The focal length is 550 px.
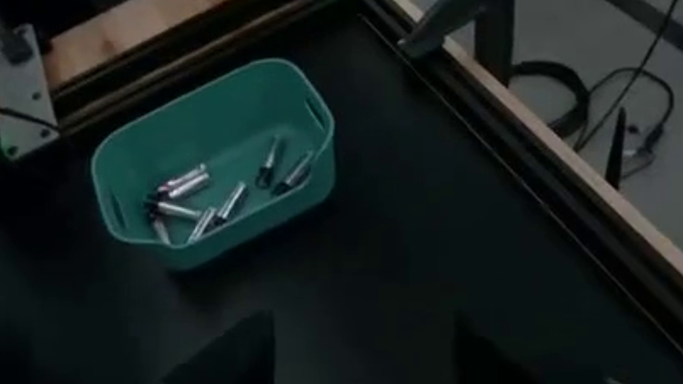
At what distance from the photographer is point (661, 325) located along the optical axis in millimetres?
301

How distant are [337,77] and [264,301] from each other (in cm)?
20.2

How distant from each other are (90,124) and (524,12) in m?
1.516

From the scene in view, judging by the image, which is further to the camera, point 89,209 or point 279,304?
point 89,209

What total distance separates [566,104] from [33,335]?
1.383 metres

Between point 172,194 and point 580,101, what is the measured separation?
129.9 cm

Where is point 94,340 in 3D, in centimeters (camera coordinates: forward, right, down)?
(35.2, -16.5, 9.9)

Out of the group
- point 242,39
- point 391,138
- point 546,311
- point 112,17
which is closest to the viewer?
point 546,311

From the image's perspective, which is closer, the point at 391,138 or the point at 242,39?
the point at 391,138

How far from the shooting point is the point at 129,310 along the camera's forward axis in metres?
0.363

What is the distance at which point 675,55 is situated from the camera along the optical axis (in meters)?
1.512

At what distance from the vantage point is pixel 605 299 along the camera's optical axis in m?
0.316

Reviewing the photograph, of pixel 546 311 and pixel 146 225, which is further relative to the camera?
pixel 146 225

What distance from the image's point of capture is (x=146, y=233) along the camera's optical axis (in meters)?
0.378

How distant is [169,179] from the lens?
408 millimetres

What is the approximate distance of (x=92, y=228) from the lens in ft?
1.347

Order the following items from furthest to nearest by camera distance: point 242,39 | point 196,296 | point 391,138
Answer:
point 242,39
point 391,138
point 196,296

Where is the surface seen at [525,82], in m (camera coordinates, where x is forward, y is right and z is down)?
(1.528, 0.486, -0.288)

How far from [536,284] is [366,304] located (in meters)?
0.100

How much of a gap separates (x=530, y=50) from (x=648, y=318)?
142.4 centimetres

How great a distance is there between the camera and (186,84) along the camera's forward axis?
47.5 centimetres

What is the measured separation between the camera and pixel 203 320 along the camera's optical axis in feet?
1.143

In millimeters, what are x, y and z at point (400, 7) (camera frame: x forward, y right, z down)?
(472, 47, -151)
